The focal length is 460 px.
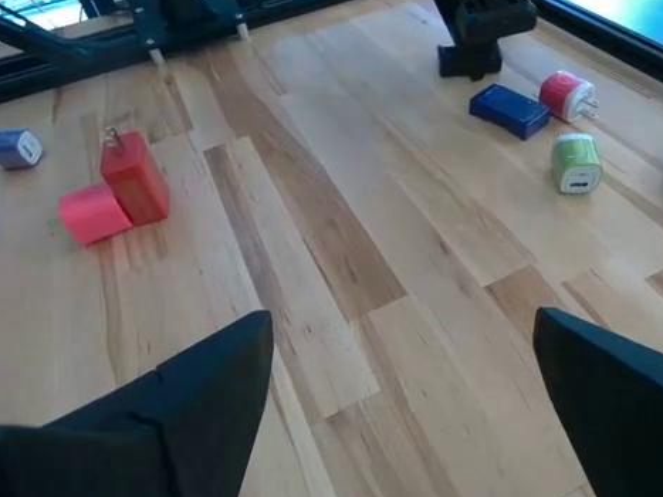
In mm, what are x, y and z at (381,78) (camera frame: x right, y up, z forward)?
(52, 174, 468)

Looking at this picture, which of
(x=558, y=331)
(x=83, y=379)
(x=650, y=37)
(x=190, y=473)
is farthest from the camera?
(x=650, y=37)

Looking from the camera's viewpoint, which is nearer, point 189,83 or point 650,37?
point 650,37

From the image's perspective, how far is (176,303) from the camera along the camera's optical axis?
321mm

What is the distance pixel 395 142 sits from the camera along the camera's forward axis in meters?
0.40

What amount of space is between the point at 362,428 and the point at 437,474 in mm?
45

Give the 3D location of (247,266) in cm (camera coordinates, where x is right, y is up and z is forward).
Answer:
(-5.8, -1.2, 33.2)

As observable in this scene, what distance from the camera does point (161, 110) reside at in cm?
49.1

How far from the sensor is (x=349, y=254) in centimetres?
32.4

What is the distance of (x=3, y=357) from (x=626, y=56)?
578 mm

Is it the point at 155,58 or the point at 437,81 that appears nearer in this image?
the point at 437,81

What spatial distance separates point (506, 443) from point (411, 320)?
0.09 meters

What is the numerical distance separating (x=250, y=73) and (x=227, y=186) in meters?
0.19

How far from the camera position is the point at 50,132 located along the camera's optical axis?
49.2cm

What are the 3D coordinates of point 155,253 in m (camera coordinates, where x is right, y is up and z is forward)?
(-0.130, -0.004, 0.354)

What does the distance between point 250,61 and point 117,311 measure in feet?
1.09

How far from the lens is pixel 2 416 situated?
28.6cm

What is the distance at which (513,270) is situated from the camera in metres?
0.29

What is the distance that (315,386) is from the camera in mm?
264

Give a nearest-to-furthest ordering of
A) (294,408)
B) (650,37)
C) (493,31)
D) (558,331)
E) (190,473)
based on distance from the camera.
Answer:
1. (190,473)
2. (558,331)
3. (294,408)
4. (493,31)
5. (650,37)

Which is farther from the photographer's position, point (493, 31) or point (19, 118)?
point (19, 118)

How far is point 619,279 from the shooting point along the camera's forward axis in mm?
275

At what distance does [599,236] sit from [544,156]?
0.09 metres
